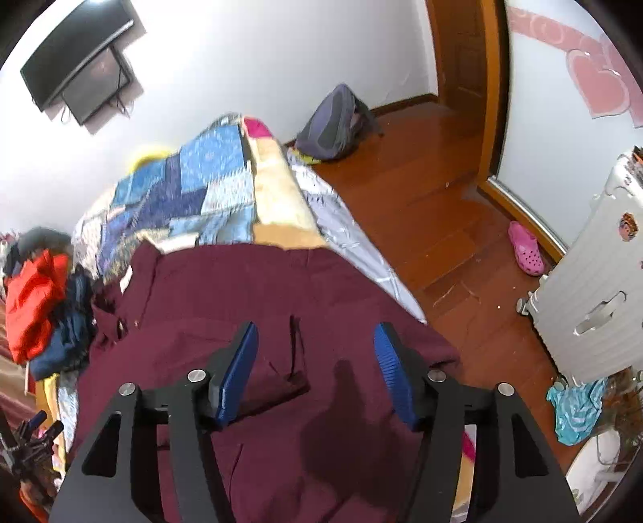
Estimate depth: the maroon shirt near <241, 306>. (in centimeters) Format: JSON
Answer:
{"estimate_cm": 24.8}
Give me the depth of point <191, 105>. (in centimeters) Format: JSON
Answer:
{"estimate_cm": 104.2}
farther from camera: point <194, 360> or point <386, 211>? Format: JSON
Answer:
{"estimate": "point <386, 211>"}
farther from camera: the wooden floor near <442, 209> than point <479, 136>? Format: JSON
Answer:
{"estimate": false}
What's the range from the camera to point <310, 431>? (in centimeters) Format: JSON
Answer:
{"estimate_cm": 16.1}
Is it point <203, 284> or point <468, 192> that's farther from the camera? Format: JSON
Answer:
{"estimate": "point <468, 192>"}
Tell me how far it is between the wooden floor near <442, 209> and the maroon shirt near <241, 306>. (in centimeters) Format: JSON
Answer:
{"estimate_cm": 96.7}
